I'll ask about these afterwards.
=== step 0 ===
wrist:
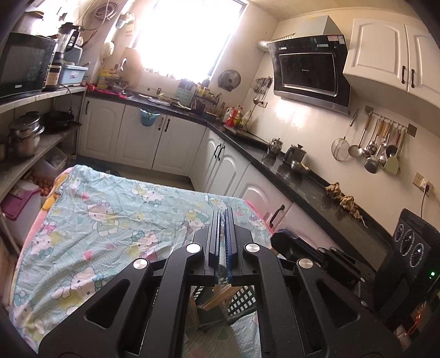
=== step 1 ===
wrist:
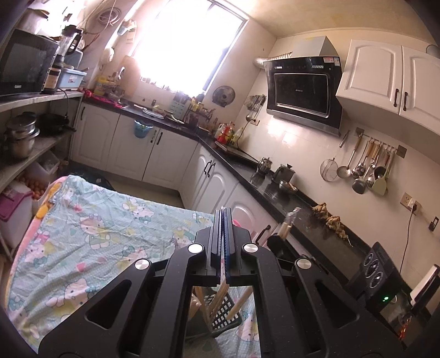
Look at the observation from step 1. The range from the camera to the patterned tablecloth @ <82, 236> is 12.1 inches.
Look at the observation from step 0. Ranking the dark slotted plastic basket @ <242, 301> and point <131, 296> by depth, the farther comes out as the dark slotted plastic basket @ <242, 301>.
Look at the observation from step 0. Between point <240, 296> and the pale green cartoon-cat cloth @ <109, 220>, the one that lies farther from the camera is the pale green cartoon-cat cloth @ <109, 220>.
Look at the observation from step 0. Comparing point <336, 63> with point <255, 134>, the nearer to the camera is point <336, 63>.
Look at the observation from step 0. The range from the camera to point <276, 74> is 56.5 inches.
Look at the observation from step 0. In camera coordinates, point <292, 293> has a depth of 2.3 inches.
